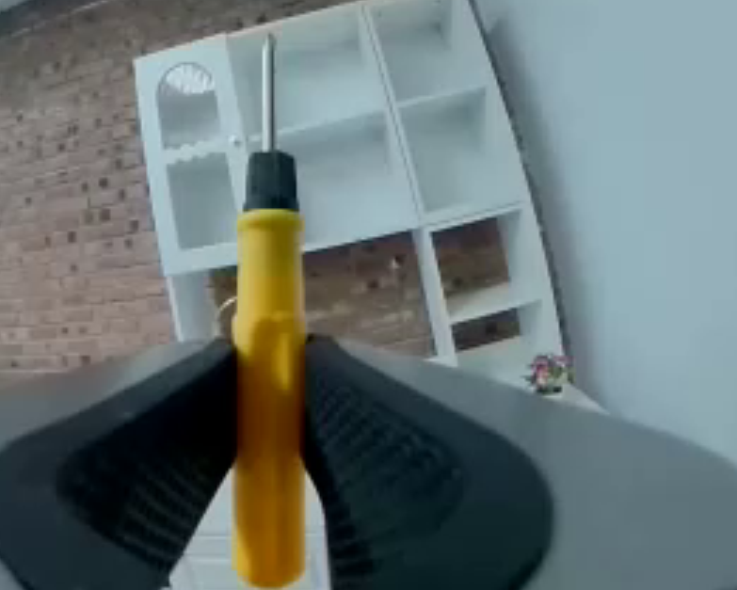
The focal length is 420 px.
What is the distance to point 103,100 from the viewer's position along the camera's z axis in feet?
4.304

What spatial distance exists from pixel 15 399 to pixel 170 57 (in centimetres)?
127.0

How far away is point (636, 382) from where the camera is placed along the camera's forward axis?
3.716 ft

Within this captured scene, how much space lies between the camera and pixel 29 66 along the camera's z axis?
125.7cm

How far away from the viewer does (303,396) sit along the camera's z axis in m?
0.118

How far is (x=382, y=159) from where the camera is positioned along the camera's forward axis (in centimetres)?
133.1

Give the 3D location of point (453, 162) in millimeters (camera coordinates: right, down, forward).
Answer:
(284, -413, 1338)

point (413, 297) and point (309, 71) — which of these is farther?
point (413, 297)

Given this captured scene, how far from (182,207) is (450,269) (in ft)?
2.935

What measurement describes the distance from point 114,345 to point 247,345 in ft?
5.453

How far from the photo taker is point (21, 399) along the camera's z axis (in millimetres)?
67

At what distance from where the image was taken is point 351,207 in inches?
53.39

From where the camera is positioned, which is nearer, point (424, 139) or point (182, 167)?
point (182, 167)

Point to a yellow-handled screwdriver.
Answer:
(272, 362)

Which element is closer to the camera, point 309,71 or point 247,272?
point 247,272

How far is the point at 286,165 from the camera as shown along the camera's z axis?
116mm

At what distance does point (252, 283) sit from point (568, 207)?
133.5 centimetres

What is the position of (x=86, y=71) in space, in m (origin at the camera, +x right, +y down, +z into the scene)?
(-1.132, -0.828, 1.284)
